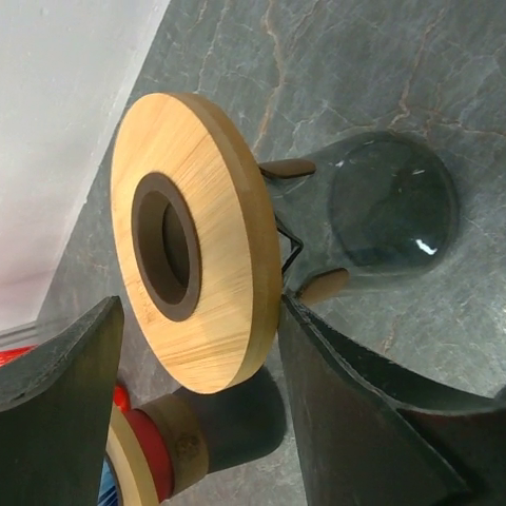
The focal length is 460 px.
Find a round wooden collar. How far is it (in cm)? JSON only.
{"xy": [196, 242], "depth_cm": 16.1}
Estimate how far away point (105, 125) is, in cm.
52.4
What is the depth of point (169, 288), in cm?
19.6
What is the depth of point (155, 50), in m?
0.421
